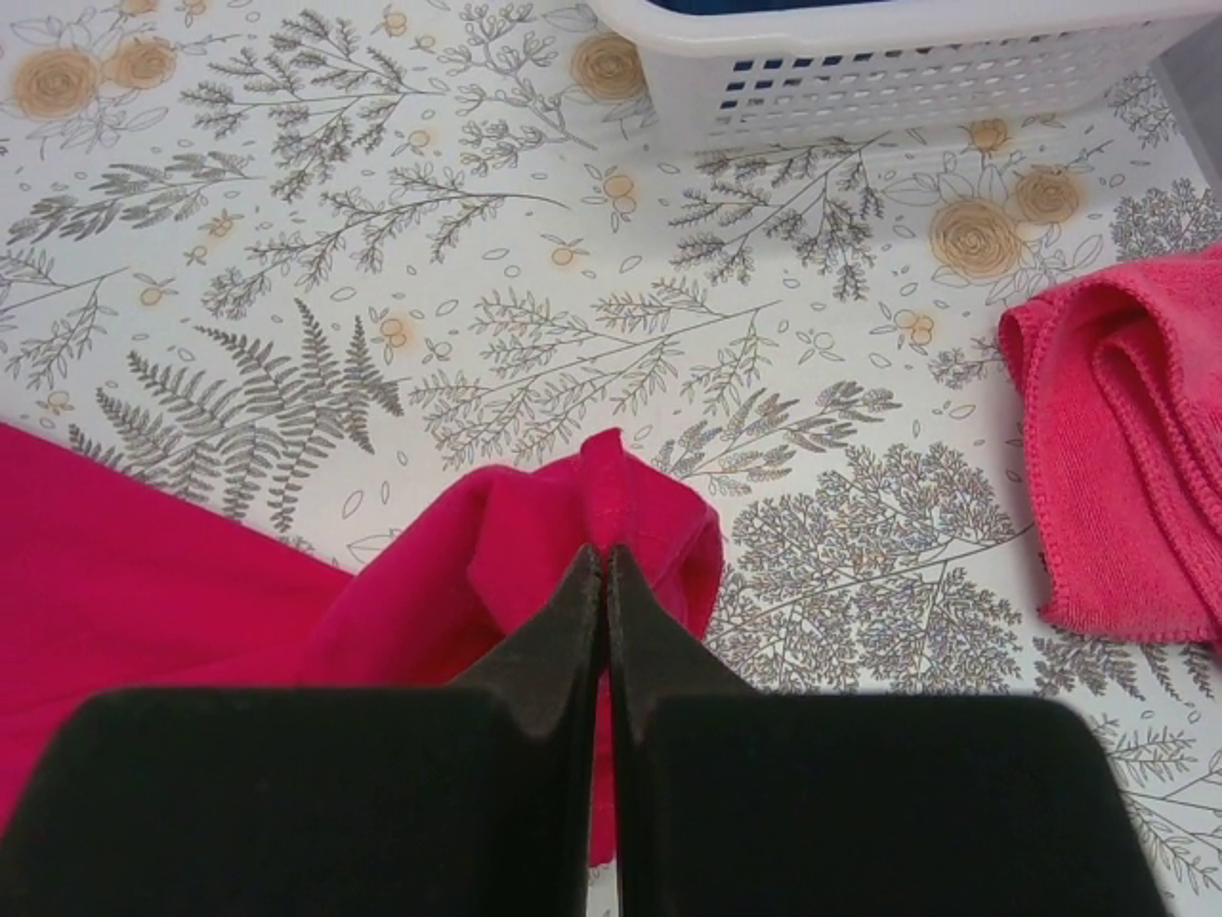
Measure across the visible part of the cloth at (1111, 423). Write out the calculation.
Real span ≈ 13.0 cm
Endpoints: (1111, 268), (1111, 637)
Span in the image = 637 - 268 = 369 px
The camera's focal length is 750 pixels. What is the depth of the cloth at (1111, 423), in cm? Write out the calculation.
Depth = focal length · real span / span in the image = 750 · 13.0 / 369 = 26.4 cm
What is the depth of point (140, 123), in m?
0.341
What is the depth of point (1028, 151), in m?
0.335
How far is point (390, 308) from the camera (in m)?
0.316
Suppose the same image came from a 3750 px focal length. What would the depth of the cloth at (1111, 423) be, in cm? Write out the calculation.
Depth = focal length · real span / span in the image = 3750 · 13.0 / 369 = 132.1 cm
